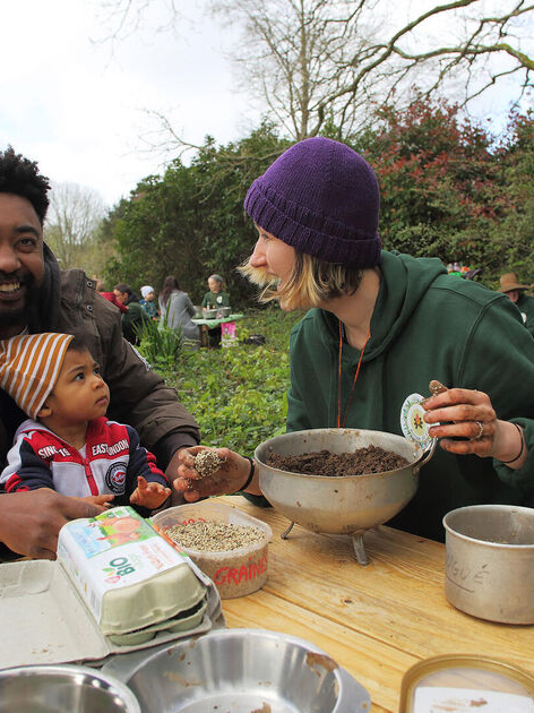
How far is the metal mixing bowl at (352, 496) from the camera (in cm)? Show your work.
Opposite edges: (265, 441), (395, 516)
Real size ~ 32.3 cm
Size in the image = sqrt((395 - 265)**2 + (516 - 441)**2) = 150 px
Focal length ~ 690 px
Depth = focal length * real size / size in the image = 690 * 32.3 / 150 = 148.6 cm
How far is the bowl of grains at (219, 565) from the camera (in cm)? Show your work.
Opposite edges: (183, 504), (259, 590)
Real size ~ 25.3 cm
Size in the image = sqrt((259 - 183)**2 + (590 - 504)**2) = 115 px
Depth = focal length * real size / size in the image = 690 * 25.3 / 115 = 151.8 cm
